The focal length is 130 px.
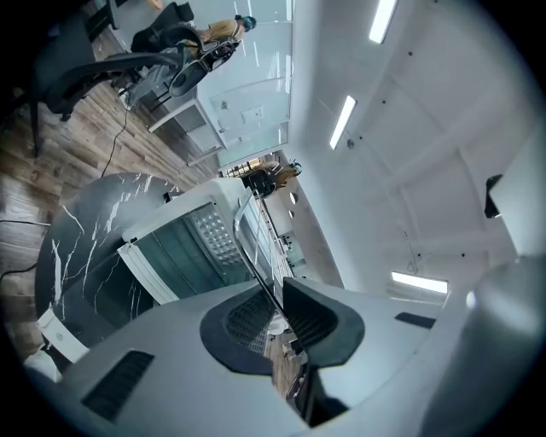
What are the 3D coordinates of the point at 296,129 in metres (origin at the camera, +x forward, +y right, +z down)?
(3.201, 0.589, -2.465)

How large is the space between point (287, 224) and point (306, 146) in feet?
9.115

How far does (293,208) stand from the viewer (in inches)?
184.37

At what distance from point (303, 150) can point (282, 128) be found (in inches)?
40.79

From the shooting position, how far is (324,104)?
2.325 metres

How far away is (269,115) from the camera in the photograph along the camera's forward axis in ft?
8.181

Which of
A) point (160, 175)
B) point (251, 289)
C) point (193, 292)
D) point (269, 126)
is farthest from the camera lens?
point (269, 126)

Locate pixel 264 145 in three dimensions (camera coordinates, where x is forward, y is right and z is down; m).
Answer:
(3.468, -0.308, -2.077)

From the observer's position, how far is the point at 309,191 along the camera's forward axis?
137.70 inches

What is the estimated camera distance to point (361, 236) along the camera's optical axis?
10.588 feet

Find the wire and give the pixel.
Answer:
(255, 248)

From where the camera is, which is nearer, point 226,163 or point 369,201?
point 369,201

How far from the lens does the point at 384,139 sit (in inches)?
75.08

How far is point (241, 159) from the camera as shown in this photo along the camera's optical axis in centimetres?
355.7

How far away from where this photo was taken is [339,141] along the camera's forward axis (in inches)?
90.12

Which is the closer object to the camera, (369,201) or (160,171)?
(160,171)

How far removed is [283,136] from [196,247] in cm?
383.8

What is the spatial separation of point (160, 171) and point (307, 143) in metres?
3.963
